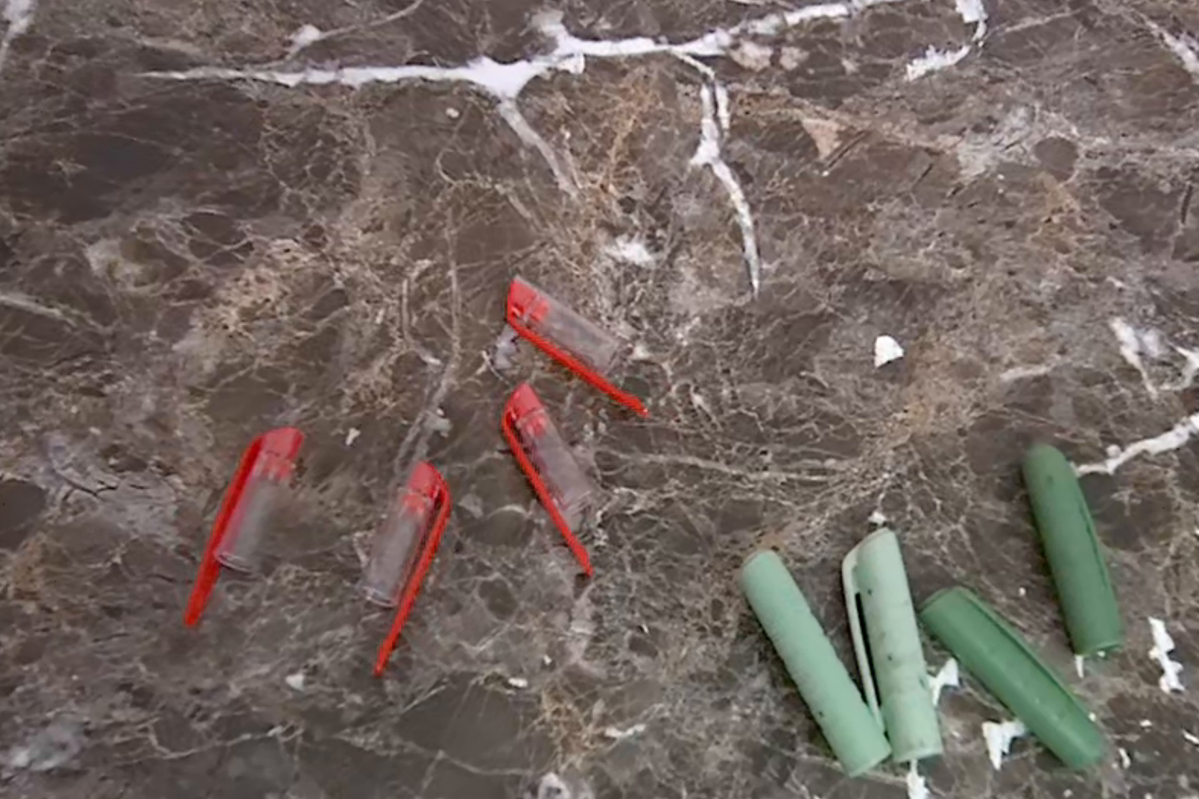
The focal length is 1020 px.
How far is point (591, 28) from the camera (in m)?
0.331
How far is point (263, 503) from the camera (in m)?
0.256
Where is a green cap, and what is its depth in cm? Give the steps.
Pixel: (970, 632)
Edges: (936, 597), (1100, 761)
Apparent span = √((1100 - 936)² + (761 - 597)²) = 232 px
True span ≈ 5.9 cm
Distance = focal length × true span / apparent span = 1020 × 5.9 / 232 = 25.9 cm
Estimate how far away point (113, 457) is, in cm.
25.8
